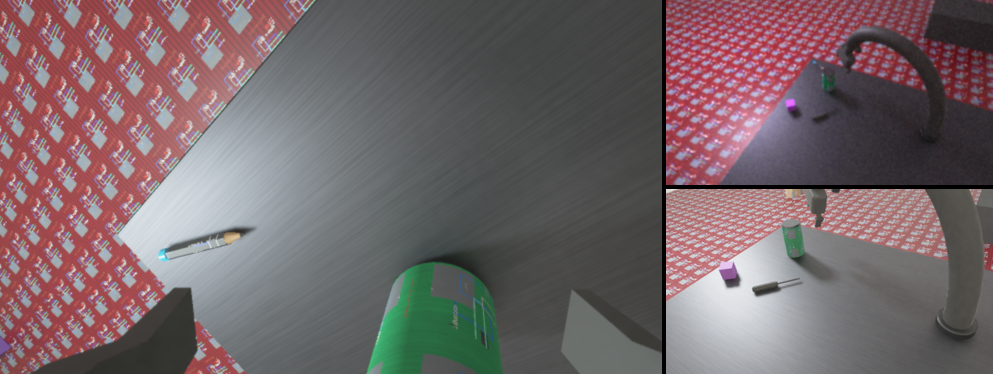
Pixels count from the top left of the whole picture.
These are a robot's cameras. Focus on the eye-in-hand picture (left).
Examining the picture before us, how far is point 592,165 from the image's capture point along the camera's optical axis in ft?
0.58

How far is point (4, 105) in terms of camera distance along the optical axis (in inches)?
64.92

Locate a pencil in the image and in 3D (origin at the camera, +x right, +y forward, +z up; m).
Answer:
(199,245), at (-0.099, 0.275, -0.044)

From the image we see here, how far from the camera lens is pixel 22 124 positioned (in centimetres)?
165.1

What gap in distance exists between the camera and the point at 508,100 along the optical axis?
0.18 m

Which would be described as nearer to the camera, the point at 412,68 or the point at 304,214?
the point at 412,68

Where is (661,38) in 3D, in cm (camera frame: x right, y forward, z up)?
(14.9, 15.0, 6.7)

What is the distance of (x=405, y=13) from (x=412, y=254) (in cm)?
14.3

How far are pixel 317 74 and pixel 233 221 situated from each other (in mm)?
127

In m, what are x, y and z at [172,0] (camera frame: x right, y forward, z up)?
(-0.523, 1.201, 0.622)

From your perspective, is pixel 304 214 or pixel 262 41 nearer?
pixel 304 214

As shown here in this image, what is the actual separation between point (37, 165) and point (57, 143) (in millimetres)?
203

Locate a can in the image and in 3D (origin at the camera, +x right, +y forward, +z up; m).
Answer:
(437, 344), at (0.048, 0.157, -0.071)

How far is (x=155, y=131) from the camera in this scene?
4.643 ft

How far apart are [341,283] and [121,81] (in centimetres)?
146.8

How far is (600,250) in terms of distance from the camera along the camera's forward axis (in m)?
0.19

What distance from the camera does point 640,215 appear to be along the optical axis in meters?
0.18

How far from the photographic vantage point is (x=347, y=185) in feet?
0.74
